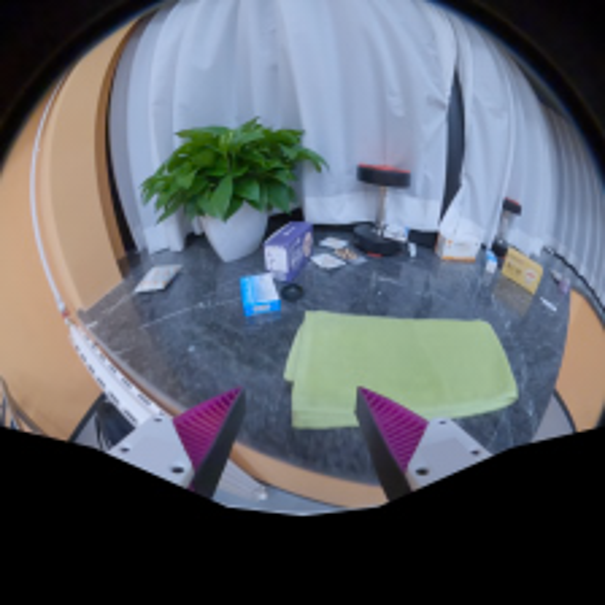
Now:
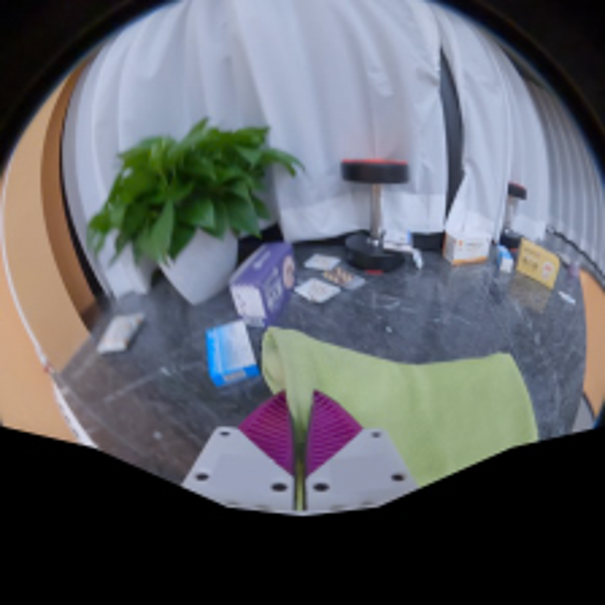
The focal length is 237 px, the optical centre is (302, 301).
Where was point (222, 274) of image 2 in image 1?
[253, 240]
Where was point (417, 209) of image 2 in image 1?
[416, 210]
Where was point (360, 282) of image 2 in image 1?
[362, 260]
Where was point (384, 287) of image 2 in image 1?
[381, 266]
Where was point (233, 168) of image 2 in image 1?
[276, 160]
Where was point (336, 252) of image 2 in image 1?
[345, 236]
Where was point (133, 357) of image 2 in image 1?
[171, 296]
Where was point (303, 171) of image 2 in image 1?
[327, 169]
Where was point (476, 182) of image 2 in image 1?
[471, 194]
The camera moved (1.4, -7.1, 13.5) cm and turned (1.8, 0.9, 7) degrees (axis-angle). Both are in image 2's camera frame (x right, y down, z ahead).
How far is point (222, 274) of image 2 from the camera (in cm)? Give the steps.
Match in image 1: (253, 240)
Lens distortion: small
Corrected for the turn = (253, 240) rotated by (-1.8, -0.9, -7) degrees = (243, 254)
Parallax in x = 243 - 222 = 21 px
Pixels from centre = 243 - 302 = -59 px
Depth = (focal length * move right - pixels from centre * move ahead) / parallax = (237 * 1.4 - (-59) * 13.5) / 21 = (331.8 - (-796.5)) / 21 = 1128.3 / 21 = 53.7 cm
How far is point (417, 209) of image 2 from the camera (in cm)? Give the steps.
Match in image 1: (416, 210)
Lens distortion: too large to triangulate
Depth: about 55.3 cm
